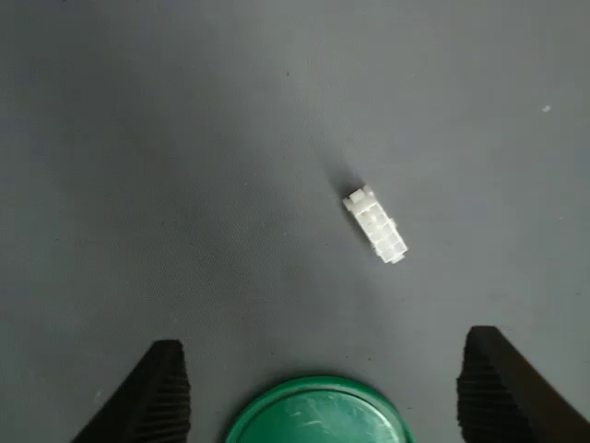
Compared with the point at 441,349, is the point at 405,23 closer to the camera? Return a boolean. True
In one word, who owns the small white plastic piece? Unknown
What distance is there between the terminal at pixel 374,225 and the point at 394,159? Roughly is fine. 32 millimetres.
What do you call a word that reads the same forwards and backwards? A palindrome
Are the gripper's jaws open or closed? The gripper's jaws are open, with a wide gap between them.
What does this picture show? A small white plastic piece lies on a plain grey surface, with a round green object at the bottom edge between two dark gripper fingers.
What's the depth to the terminal at pixel 374,225? Roughly is fine. 202 millimetres.
